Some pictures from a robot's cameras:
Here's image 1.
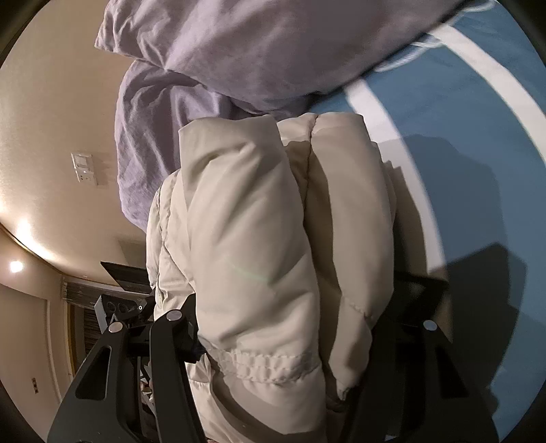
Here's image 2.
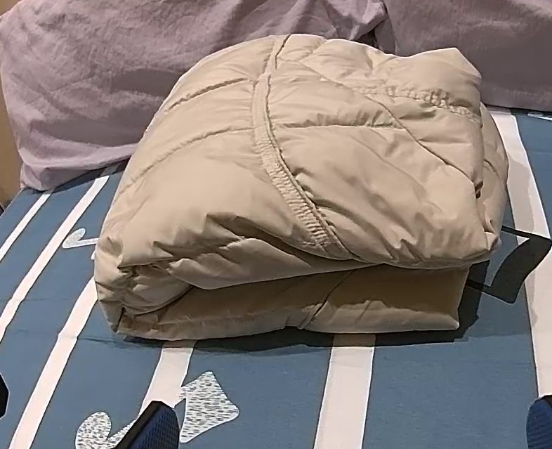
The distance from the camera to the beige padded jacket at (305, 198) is 24.0cm.
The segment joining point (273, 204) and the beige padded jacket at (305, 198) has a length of 1.8cm.
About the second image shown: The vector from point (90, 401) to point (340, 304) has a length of 21.2cm.
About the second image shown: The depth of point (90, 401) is 29.7cm.
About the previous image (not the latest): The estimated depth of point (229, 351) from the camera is 6.6cm.
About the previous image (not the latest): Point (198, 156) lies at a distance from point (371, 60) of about 21.7cm.
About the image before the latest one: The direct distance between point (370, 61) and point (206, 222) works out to 23.3cm.
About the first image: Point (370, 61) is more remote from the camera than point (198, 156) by 8.5cm.
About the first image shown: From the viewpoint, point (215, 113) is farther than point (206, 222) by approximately 20.2cm.
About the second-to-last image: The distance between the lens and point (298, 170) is 8.8cm.
